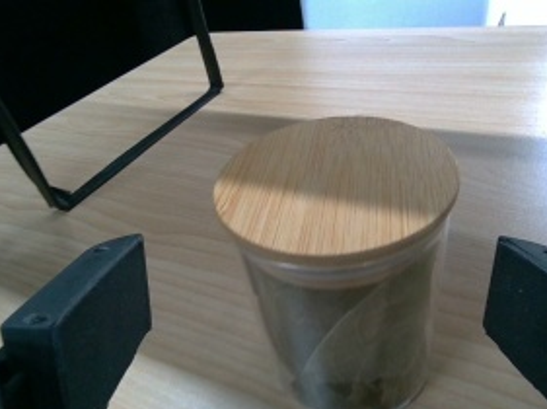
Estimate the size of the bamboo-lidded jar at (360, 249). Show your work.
True span ≈ 10.1 cm
Edge pixels: (309, 121), (418, 390)
Span in the image = √((418 - 309)² + (390 - 121)²) = 290 px
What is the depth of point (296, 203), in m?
0.111
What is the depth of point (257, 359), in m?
0.177
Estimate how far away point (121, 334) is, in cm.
8.4
